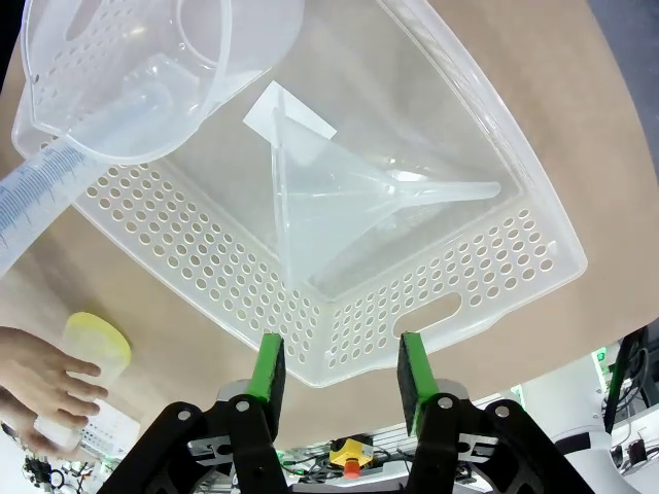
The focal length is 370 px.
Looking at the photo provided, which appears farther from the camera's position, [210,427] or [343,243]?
[343,243]

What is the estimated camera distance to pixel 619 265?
252mm

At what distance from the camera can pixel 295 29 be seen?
18.5 cm

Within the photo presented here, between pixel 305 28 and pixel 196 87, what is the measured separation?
0.268 ft

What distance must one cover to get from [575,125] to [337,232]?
0.616 ft

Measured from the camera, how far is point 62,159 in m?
0.13

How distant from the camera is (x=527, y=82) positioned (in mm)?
188

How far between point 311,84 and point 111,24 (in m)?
0.14

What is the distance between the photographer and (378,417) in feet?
1.50

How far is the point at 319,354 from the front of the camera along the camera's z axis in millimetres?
287

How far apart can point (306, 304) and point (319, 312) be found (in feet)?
0.05

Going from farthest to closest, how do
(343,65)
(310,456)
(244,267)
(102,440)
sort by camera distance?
(310,456)
(102,440)
(244,267)
(343,65)

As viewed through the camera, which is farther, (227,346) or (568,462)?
(227,346)

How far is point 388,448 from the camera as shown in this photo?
33.32 inches

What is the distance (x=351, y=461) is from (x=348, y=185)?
0.73m

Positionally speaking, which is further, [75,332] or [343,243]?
[75,332]

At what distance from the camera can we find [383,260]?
0.952 feet

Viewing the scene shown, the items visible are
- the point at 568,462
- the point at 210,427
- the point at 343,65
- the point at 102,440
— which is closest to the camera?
the point at 568,462

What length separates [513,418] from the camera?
91mm

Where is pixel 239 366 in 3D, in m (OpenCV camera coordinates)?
(-0.110, 0.136, 0.427)

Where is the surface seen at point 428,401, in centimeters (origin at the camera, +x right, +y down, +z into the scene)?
(3.0, 4.5, 10.4)

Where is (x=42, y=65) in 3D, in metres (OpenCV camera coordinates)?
(-0.165, -0.108, 0.147)

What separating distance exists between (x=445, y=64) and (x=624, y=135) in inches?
5.42
